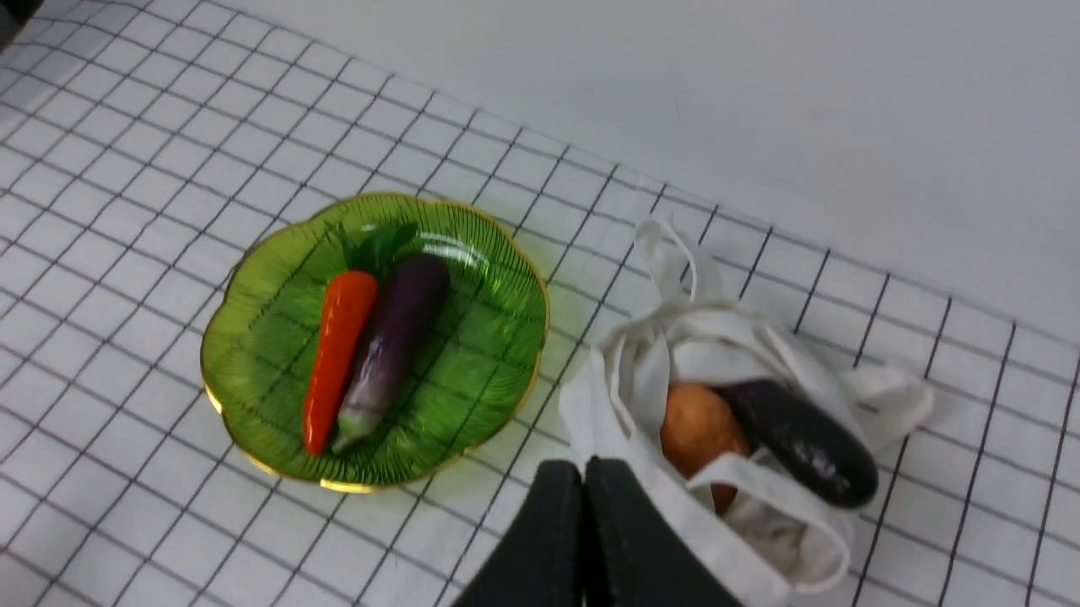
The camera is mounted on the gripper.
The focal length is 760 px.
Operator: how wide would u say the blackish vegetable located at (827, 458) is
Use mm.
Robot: Looks like 40 mm.
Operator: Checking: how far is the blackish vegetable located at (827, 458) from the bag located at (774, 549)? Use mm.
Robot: 61 mm
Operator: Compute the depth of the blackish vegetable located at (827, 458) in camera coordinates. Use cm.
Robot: The camera is 44.1 cm from the blackish vegetable located at (827, 458).
